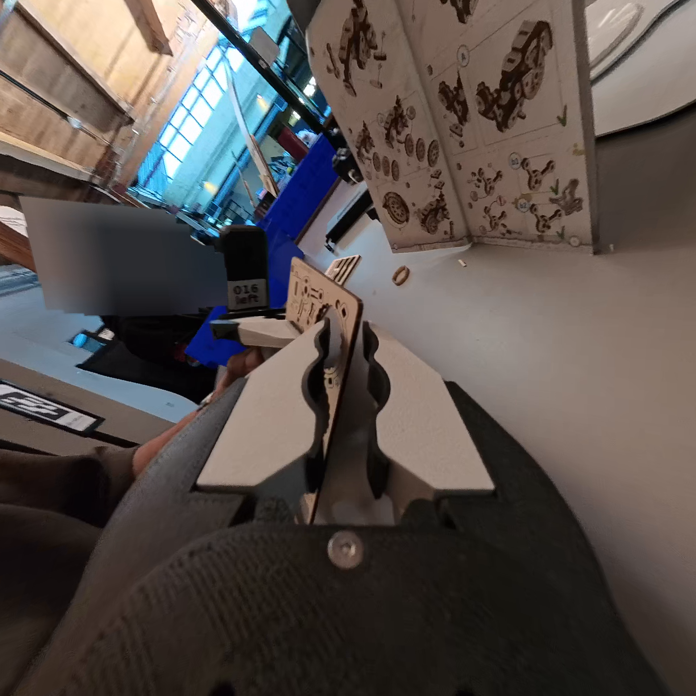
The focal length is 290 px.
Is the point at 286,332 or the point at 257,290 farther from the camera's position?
the point at 257,290

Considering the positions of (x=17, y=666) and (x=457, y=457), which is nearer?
(x=457, y=457)

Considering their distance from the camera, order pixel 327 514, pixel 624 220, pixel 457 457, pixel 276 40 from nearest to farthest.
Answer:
1. pixel 457 457
2. pixel 624 220
3. pixel 327 514
4. pixel 276 40

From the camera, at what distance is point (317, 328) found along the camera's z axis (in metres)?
0.124

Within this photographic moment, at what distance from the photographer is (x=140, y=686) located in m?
0.037

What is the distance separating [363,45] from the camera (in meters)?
0.169

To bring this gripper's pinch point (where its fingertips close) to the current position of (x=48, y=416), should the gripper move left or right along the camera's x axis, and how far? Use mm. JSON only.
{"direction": "left", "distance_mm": 869}

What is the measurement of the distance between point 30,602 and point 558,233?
1.488ft

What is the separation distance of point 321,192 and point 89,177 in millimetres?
5941

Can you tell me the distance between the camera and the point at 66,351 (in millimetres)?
3878

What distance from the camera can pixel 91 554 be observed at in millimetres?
278

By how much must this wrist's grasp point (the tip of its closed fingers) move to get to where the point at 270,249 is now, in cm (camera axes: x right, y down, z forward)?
(-15.2, -17.8, 42.2)

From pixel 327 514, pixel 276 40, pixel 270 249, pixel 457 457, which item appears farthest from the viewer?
pixel 276 40

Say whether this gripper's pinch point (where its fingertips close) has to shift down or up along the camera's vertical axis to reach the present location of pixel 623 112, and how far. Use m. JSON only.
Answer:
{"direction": "up", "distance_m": 0.118}

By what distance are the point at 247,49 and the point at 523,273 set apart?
5.853ft

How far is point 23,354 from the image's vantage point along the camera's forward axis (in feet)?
11.222

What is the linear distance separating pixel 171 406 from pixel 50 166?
3475 millimetres

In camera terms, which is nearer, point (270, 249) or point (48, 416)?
point (270, 249)

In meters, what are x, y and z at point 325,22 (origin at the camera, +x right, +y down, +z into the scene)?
(-0.013, -0.197, 0.176)

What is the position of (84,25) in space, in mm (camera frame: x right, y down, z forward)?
(-3040, -3713, 3367)

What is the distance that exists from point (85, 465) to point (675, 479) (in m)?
0.516

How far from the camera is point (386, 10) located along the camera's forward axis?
150 mm

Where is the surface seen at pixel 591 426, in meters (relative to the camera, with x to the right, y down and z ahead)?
(0.088, 0.028, 0.106)

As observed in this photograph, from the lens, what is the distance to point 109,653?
1.55 inches

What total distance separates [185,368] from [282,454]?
1318 millimetres

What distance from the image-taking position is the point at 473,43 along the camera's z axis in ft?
0.426

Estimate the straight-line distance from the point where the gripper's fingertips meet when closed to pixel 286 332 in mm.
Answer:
48
